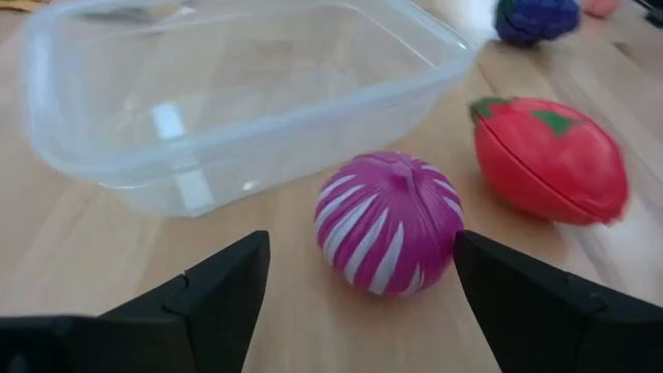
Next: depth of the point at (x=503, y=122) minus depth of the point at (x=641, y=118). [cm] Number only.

-8.2

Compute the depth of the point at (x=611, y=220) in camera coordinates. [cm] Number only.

13.7

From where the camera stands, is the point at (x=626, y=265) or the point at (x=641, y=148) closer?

point at (x=626, y=265)

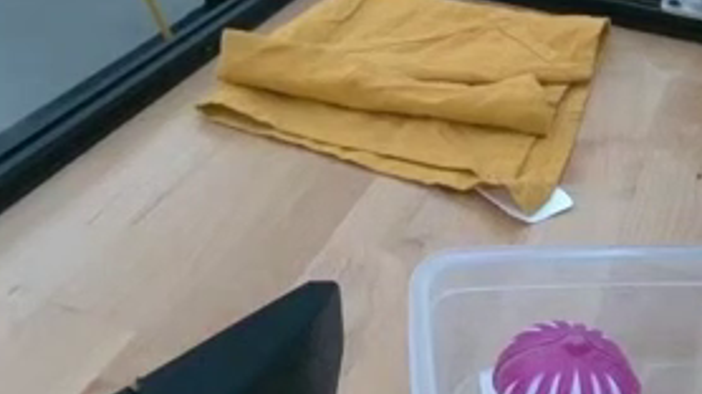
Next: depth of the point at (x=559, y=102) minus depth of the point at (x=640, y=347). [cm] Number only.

17.4

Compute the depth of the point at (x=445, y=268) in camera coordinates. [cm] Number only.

33.1

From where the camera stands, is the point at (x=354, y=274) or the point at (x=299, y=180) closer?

point at (x=354, y=274)

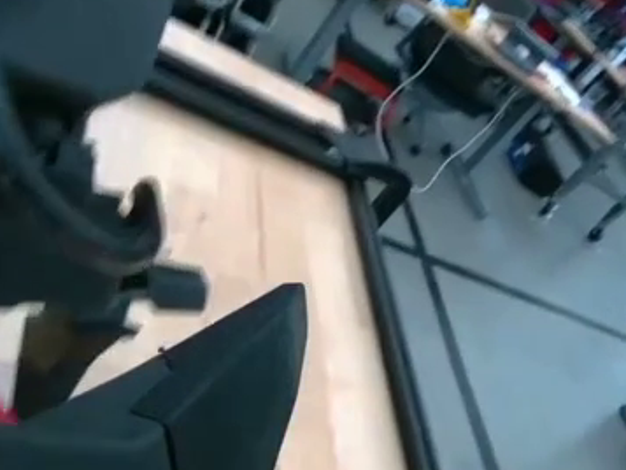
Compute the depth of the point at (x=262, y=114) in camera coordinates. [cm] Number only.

65.4

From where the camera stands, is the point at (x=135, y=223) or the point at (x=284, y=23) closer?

point at (x=135, y=223)

